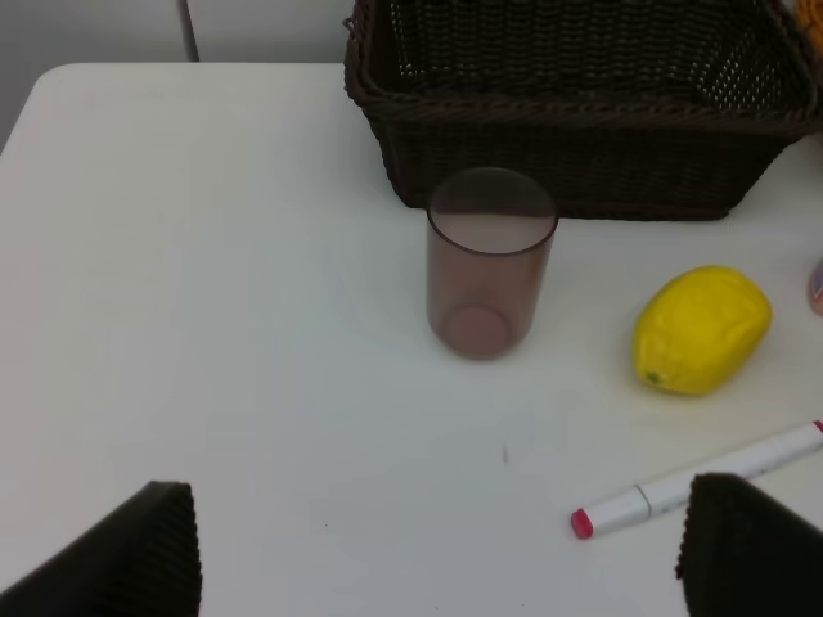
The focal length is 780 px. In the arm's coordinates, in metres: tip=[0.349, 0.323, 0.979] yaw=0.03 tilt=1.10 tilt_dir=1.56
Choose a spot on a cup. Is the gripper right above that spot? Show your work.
Cup: pixel (489, 264)
Going straight down, the gripper lands: below the image
Gap right in the image: about 0.046 m
Gap up in the image: about 0.208 m
Image right, in the arm's axes = (cos(yaw), sin(yaw)) = (cos(0.03), sin(0.03)) = (1.000, 0.030)
Image up, in the arm's axes = (-sin(yaw), cos(yaw)) = (-0.030, 1.000)
Move = gap right * image right + gap up * image up = 0.046 * (1.000, 0.030) + 0.208 * (-0.030, 1.000) = (0.040, 0.209) m
New position = tip + move = (0.349, 0.323) + (0.040, 0.209) = (0.389, 0.532) m
Length of the move = sqrt(0.040^2 + 0.209^2) = 0.213 m
Lined up (within 0.02 m)? 0.213 >= 0.02, so no
